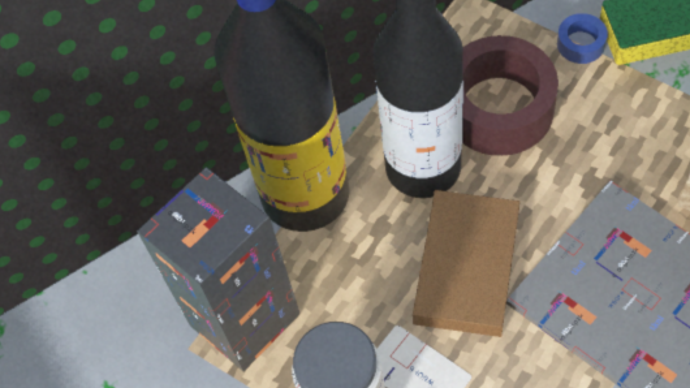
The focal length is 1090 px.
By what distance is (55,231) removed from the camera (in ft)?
5.19

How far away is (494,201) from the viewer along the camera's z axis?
3.359ft

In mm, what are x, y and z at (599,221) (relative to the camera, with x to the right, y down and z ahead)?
(242, 26, 1020)

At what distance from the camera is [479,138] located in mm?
1058

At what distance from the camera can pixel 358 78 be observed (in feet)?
5.71

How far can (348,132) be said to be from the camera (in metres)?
1.10

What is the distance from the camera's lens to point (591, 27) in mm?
1129

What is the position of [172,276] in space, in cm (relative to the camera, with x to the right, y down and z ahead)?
(-13.9, 6.7, 88.4)

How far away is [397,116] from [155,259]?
0.24 metres

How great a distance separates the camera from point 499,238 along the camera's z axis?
3.293 ft

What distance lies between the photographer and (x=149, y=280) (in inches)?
41.04
